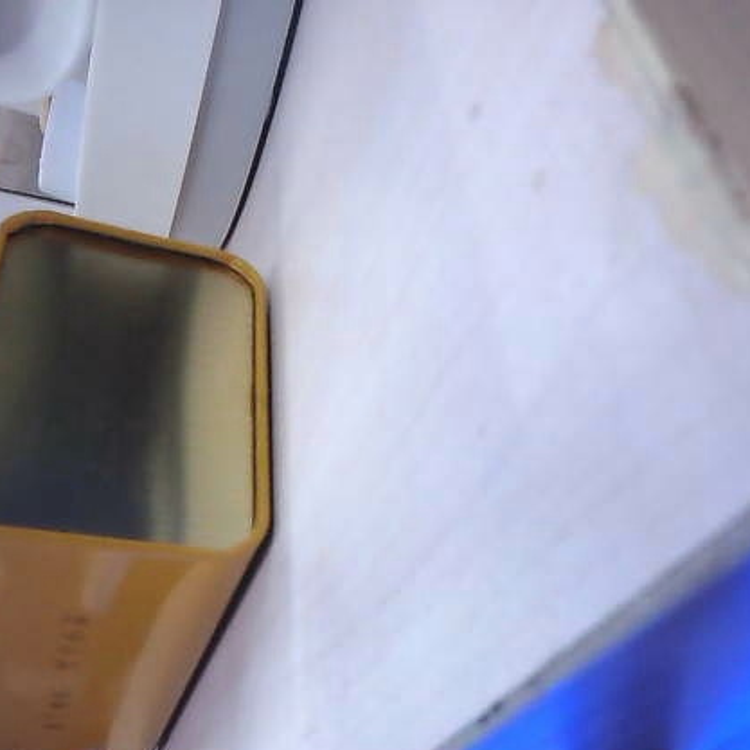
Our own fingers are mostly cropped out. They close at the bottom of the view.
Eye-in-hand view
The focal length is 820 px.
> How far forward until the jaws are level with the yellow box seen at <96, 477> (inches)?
2.3 in ahead.
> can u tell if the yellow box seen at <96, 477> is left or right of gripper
I'm going with left.
